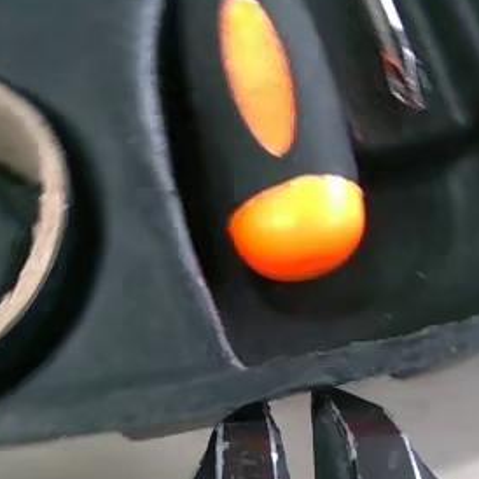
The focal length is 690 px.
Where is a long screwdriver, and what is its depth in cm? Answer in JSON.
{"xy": [278, 156], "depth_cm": 11.3}
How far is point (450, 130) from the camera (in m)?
0.12
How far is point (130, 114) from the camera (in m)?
0.12
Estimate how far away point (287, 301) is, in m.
0.12
